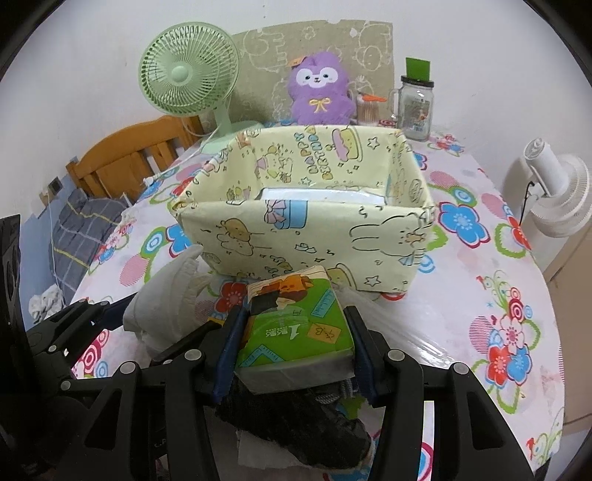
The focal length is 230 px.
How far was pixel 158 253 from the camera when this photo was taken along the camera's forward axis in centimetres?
27.8

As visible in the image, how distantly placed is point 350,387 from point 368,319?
70mm

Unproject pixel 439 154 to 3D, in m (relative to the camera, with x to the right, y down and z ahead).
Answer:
(0.287, -0.196, 0.353)

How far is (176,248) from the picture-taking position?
0.28 metres

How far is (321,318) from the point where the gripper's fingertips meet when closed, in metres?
0.03

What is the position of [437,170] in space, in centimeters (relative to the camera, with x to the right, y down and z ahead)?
(24.4, -14.2, 31.6)

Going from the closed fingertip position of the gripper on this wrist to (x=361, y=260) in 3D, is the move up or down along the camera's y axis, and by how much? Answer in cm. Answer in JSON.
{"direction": "up", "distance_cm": 3.2}

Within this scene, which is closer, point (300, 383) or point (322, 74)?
point (300, 383)

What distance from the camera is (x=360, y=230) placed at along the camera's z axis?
0.14 m

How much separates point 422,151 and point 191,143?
0.63 metres

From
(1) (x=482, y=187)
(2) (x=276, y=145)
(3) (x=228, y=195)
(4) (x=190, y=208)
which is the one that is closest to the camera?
(4) (x=190, y=208)

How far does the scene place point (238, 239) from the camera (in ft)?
0.56

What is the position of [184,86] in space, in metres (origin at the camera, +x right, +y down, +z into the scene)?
(-0.207, -0.312, 0.304)

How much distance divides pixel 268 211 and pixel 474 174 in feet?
1.31

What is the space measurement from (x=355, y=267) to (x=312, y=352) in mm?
96

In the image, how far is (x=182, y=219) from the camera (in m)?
0.16

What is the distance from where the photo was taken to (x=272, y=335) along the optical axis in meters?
0.10

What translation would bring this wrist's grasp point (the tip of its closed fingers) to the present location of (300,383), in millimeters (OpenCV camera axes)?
(2, 22, -37)

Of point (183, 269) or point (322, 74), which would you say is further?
point (322, 74)

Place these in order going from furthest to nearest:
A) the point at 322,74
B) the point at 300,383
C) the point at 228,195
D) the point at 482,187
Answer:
1. the point at 322,74
2. the point at 482,187
3. the point at 228,195
4. the point at 300,383

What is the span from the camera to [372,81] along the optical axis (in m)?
0.42

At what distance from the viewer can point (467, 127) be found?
16.67 inches

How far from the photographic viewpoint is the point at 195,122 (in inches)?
22.07

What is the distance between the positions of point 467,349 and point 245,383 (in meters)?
0.18

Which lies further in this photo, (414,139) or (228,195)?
(414,139)

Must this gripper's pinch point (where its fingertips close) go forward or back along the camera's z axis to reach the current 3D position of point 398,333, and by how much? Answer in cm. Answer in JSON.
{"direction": "forward", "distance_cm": 4.1}

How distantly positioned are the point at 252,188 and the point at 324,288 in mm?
200
